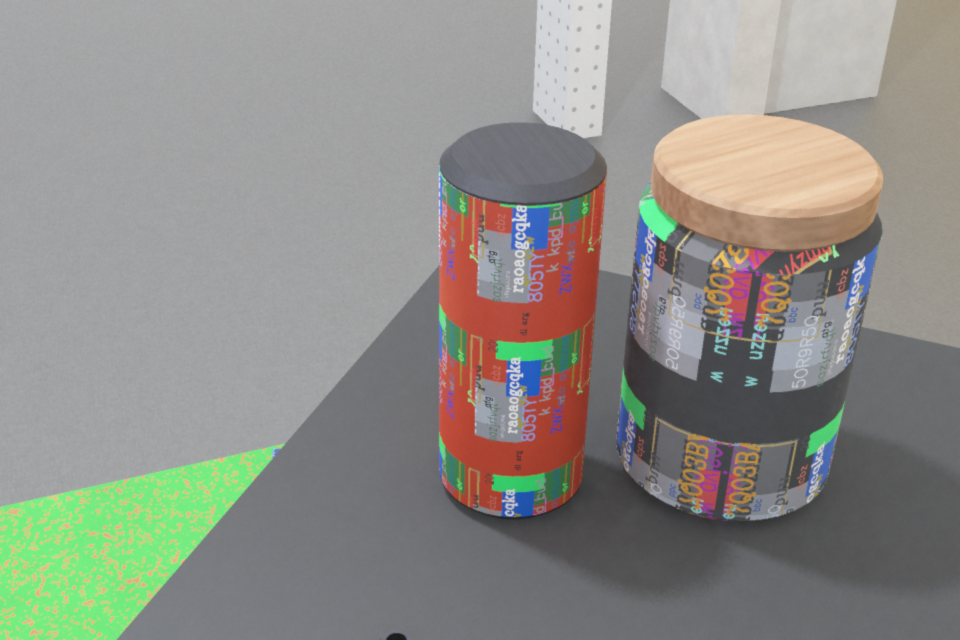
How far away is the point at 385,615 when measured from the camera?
0.405 metres

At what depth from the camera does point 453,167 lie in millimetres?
383

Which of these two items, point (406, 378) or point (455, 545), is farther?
point (406, 378)

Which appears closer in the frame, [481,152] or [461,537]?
[481,152]

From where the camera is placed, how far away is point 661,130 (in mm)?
3000

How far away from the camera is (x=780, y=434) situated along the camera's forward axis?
0.418 m

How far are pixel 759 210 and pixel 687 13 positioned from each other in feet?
9.093

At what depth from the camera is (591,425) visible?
1.612 feet

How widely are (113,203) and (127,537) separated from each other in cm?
186.8

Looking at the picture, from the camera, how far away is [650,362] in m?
0.424

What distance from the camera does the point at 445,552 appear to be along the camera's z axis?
1.412 feet

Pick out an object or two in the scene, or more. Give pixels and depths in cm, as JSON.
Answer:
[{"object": "jar", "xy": [745, 313], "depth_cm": 39.1}]

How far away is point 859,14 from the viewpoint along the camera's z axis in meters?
3.034

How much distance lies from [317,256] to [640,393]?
207.6 cm

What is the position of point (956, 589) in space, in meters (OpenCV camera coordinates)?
(0.161, 0.091, 0.420)

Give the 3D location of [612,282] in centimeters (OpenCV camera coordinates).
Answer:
(6.2, -1.8, 58.2)

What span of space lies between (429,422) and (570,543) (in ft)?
0.279

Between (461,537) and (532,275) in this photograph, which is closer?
(532,275)
